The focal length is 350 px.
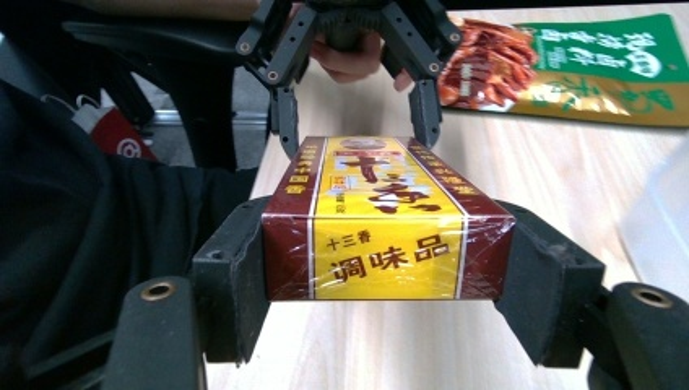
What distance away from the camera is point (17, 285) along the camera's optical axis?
0.212 m

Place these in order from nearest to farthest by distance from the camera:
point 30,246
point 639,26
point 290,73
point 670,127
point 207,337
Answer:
point 207,337
point 290,73
point 30,246
point 670,127
point 639,26

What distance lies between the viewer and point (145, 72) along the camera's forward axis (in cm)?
114.3

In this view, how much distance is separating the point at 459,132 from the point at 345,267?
253 millimetres

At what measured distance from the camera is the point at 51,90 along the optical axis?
2.866ft

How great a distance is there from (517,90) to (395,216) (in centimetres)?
29.5

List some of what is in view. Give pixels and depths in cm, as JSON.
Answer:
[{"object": "box", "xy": [387, 220], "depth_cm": 8.1}]

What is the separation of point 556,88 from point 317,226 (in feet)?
1.056

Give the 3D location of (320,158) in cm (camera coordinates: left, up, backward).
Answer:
(1.1, 1.7, -16.1)

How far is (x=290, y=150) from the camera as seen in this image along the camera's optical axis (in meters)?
0.185

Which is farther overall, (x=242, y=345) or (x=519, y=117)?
(x=519, y=117)

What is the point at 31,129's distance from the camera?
0.879ft

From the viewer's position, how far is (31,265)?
0.221 m

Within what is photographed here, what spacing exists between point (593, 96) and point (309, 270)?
13.13 inches

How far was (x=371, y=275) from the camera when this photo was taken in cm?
8.4

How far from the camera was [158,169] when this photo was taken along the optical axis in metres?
0.363

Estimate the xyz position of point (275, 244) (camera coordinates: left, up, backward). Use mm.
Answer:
(16, -12, -82)

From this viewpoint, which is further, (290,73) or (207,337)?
(290,73)
